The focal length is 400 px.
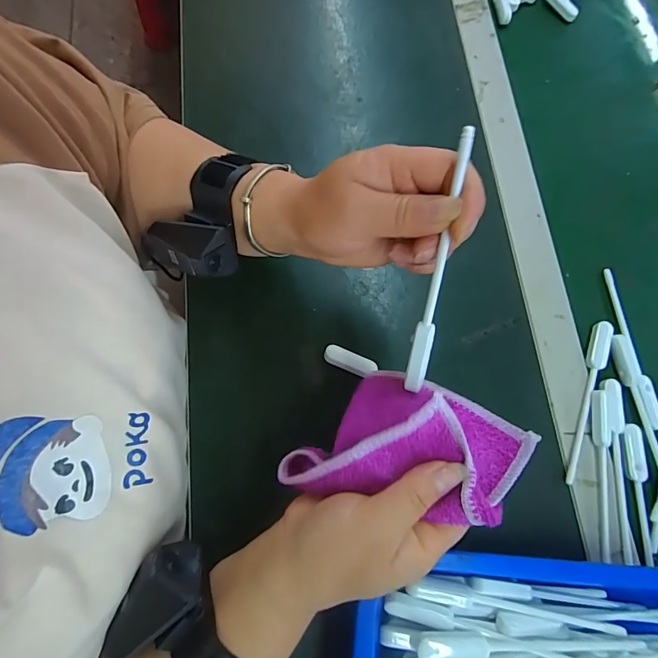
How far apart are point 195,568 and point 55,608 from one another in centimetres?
6.3

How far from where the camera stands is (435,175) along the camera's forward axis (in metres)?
0.201

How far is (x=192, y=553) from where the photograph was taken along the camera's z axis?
8.76 inches

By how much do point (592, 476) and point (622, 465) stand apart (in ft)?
0.095

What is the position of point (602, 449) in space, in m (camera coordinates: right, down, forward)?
(0.220, 0.097, 0.320)

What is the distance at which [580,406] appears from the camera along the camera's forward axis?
334 mm

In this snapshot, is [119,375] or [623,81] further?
[623,81]

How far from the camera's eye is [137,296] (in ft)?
0.822

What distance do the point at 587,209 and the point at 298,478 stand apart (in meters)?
0.376

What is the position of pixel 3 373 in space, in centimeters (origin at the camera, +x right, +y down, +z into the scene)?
(-14.2, 1.9, 17.4)

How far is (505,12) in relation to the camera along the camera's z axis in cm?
44.2

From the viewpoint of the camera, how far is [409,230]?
208 millimetres

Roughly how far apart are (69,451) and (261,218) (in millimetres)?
171

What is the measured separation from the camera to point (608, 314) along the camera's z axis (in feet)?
1.177

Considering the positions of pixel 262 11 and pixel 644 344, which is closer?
pixel 644 344

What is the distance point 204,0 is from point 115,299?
394 mm

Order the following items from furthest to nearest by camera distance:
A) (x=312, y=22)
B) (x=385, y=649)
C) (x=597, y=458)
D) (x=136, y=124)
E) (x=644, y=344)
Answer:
(x=312, y=22), (x=644, y=344), (x=597, y=458), (x=136, y=124), (x=385, y=649)

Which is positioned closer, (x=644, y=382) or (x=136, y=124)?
(x=136, y=124)

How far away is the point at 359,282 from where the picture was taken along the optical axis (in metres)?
0.352

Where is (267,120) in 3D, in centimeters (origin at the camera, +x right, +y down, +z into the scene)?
(-6.3, -21.4, 40.9)

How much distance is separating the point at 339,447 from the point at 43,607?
0.154m

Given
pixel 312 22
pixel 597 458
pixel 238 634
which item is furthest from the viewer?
pixel 312 22

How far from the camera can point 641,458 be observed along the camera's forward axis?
0.322 metres
